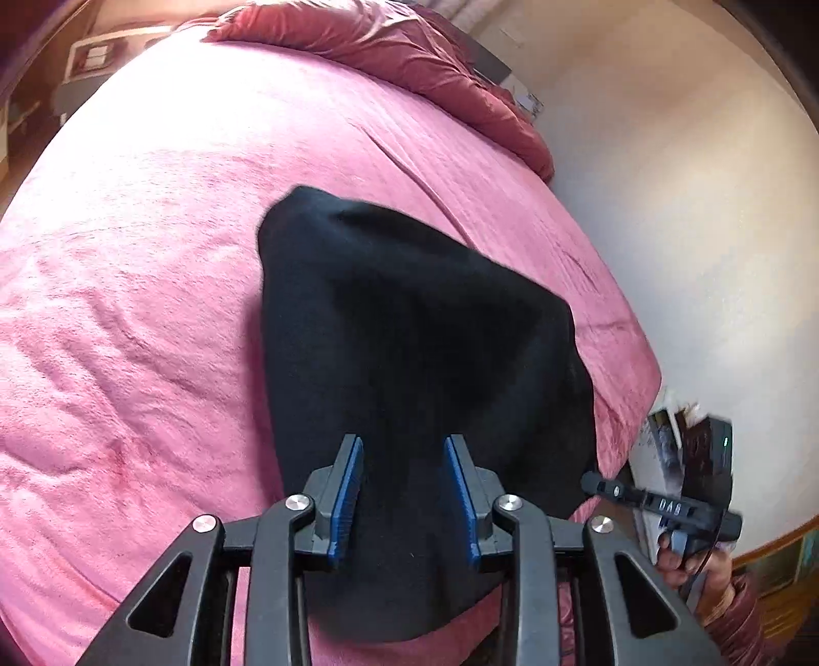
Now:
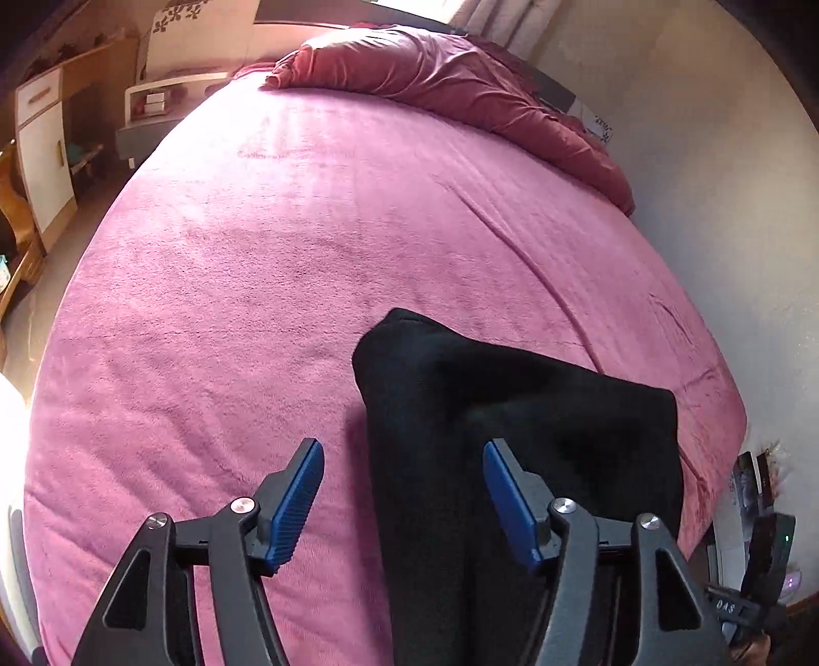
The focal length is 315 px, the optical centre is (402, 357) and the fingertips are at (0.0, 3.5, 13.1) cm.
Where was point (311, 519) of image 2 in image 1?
[205, 383]
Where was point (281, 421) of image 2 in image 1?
[184, 293]
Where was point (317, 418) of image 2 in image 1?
[216, 291]
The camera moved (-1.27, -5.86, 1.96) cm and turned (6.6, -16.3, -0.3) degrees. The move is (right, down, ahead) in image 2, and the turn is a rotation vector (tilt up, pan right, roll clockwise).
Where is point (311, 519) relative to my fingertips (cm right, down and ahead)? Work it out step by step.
Match in image 1: (205, 383)
Lens distortion: too large to triangulate
Estimated depth: about 14.9 cm
Right of the camera: about -4.9 cm
Down from the camera: about 8.7 cm
From the fingertips = (right, down, depth) - fingertips = (-4.9, 8.7, 14.9) - (0.0, 3.5, 13.1) = (-4.9, 5.2, 1.8) cm
Between the fingers? no
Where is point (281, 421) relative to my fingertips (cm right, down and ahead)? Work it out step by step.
Match in image 1: (184, 293)
Lens distortion: too large to triangulate
Estimated depth: about 17.2 cm
Right of the camera: about -7.1 cm
Down from the camera: about 3.7 cm
From the fingertips = (right, down, depth) - fingertips = (-7.1, 3.7, 17.2) - (0.0, 3.5, 13.1) = (-7.1, 0.2, 4.1) cm
Between the fingers? no
